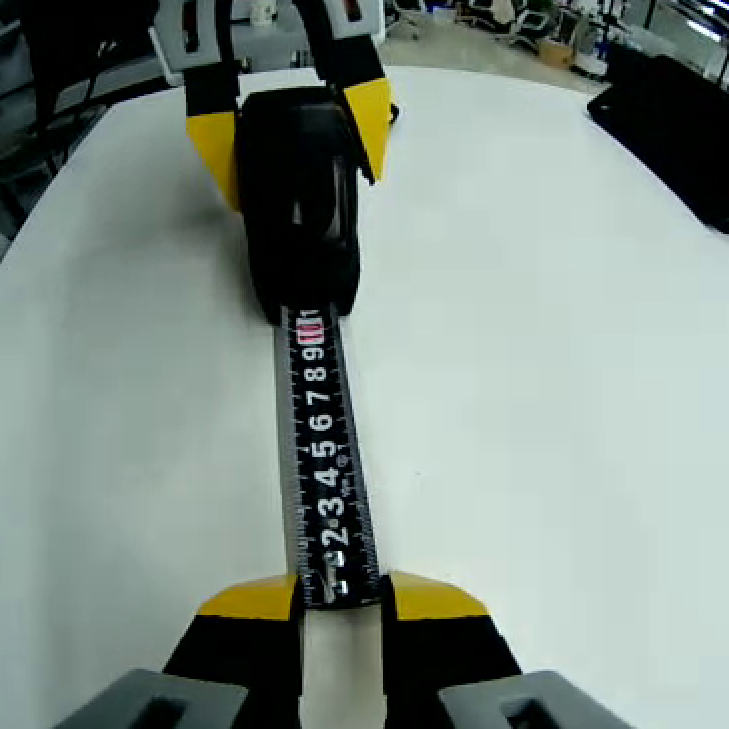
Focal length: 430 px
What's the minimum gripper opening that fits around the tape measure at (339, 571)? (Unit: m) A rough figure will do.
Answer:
0.02 m
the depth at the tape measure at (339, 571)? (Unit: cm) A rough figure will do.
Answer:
12 cm
